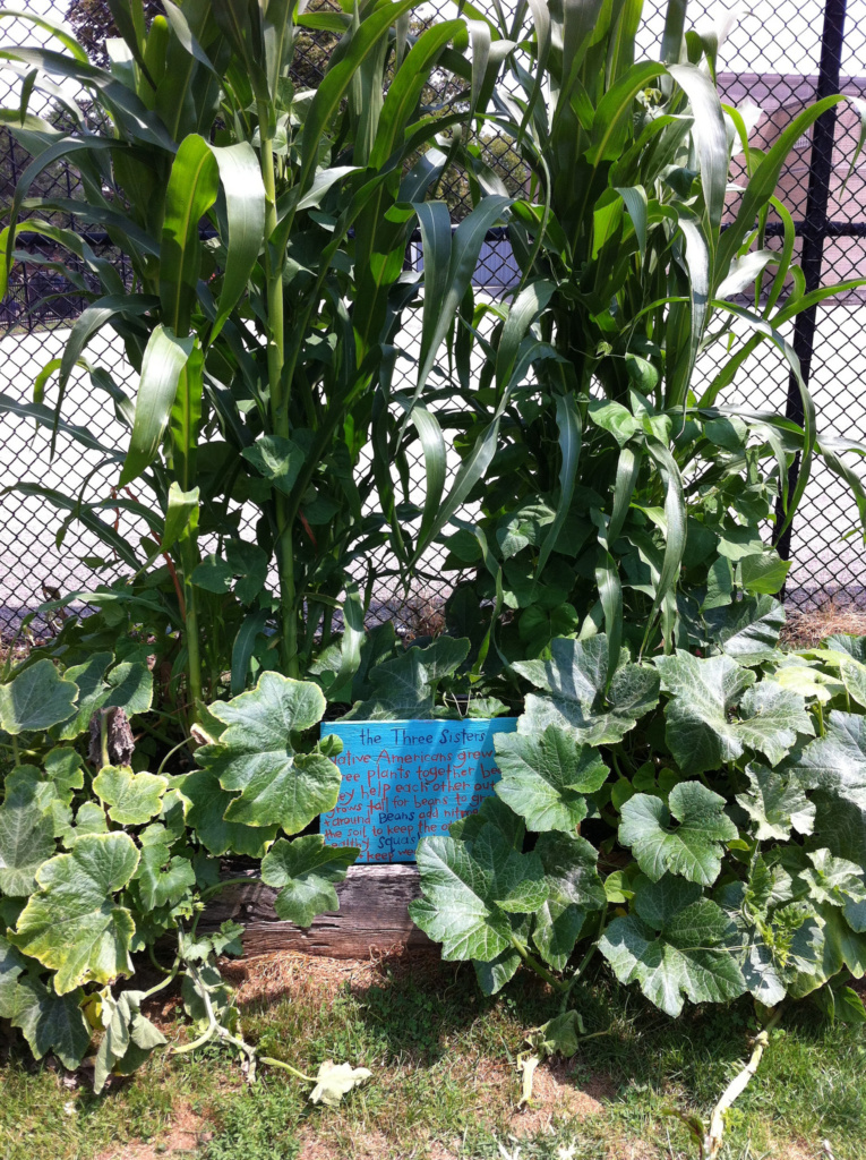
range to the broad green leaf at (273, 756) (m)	2.28
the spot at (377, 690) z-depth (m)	2.59
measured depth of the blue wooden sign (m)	2.51
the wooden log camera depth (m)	2.50
